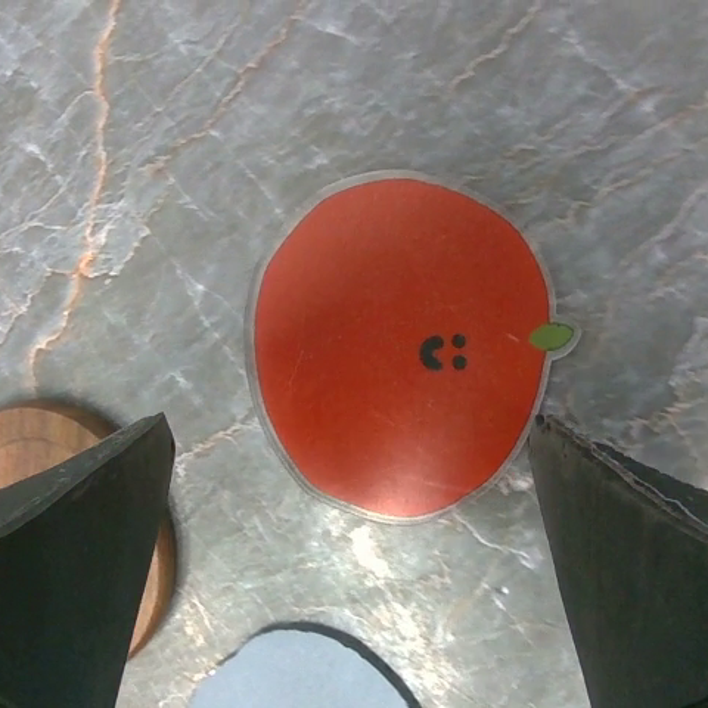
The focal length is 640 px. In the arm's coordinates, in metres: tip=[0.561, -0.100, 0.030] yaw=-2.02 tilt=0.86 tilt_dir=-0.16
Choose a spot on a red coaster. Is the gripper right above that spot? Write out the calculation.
Red coaster: pixel (403, 331)
Going straight down, the gripper lands at: (360, 421)
Offset right in the image ≈ 0.010 m
Offset up in the image ≈ 0.023 m
Image right, in the arm's axes = (cos(yaw), sin(yaw)) = (cos(-2.02), sin(-2.02)) = (-0.434, -0.901)
Image up, in the arm's axes = (-sin(yaw), cos(yaw)) = (0.901, -0.434)
Move = offset right × image right + offset up × image up = 0.010 × (-0.434, -0.901) + 0.023 × (0.901, -0.434) = (0.016, -0.019) m
New position = tip + move = (0.561, -0.100) + (0.016, -0.019) = (0.577, -0.119) m
Length of the move = √(0.016² + (-0.019)²) = 0.025 m
Lined up (within 0.02 m)? 0.025 ≥ 0.02, so no
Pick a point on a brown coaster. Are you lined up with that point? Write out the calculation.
Brown coaster: pixel (30, 435)
Going straight down, the gripper lands at: (360, 421)
Offset right in the image ≈ -0.109 m
Offset up in the image ≈ -0.011 m
Image right, in the arm's axes = (cos(yaw), sin(yaw)) = (cos(-2.02), sin(-2.02)) = (-0.434, -0.901)
Image up, in the arm's axes = (-sin(yaw), cos(yaw)) = (0.901, -0.434)
Move = offset right × image right + offset up × image up = -0.109 × (-0.434, -0.901) + (-0.011) × (0.901, -0.434) = (0.037, 0.103) m
New position = tip + move = (0.561, -0.100) + (0.037, 0.103) = (0.598, 0.003) m
Length of the move = √(0.037² + 0.103²) = 0.109 m
Lined up (within 0.02 m)? 0.109 ≥ 0.02, so no
